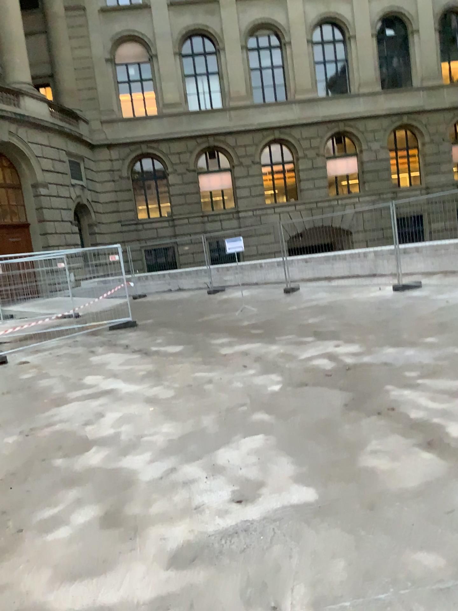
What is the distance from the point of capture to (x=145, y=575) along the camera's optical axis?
2.33 meters

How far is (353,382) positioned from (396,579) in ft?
9.67

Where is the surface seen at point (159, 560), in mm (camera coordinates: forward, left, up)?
(2428, 327, -1256)

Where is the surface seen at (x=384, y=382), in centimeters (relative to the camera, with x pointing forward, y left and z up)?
(478, -148, -78)

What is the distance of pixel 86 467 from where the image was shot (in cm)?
373

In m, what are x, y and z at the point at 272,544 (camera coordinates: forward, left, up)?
(2.44, -0.21, -1.18)

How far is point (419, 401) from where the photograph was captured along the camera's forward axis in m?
4.16

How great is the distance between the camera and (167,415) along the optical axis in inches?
188

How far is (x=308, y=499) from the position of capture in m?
2.83

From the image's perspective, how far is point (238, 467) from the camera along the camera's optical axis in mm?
3371

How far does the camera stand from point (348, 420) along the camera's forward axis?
3986mm

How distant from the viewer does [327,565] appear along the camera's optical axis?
222cm

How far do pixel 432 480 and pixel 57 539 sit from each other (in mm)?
2102

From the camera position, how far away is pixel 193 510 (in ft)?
9.38

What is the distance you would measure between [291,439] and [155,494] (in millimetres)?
1125
